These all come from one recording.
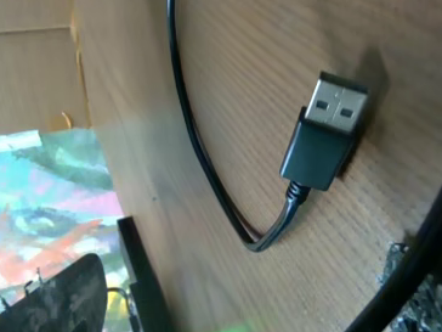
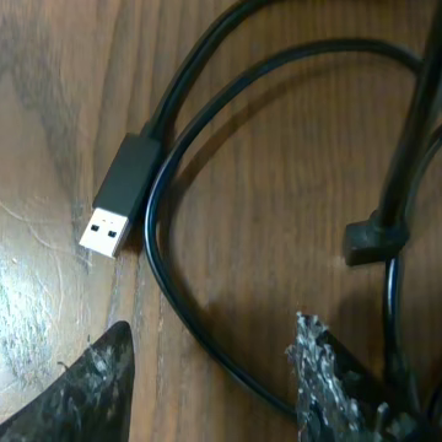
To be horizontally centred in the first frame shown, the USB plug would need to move left.
